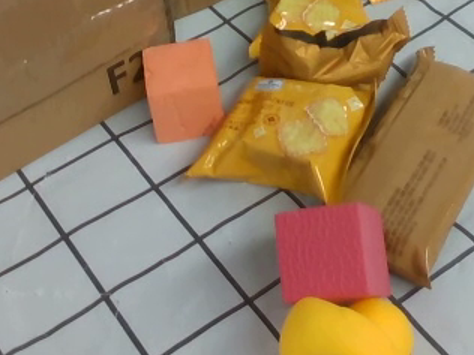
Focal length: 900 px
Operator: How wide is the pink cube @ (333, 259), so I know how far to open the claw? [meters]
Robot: Approx. 0.043 meters.
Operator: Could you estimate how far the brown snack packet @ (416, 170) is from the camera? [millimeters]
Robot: Approx. 417 millimeters.
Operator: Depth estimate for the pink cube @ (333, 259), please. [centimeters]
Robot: Approx. 35.8 centimeters.
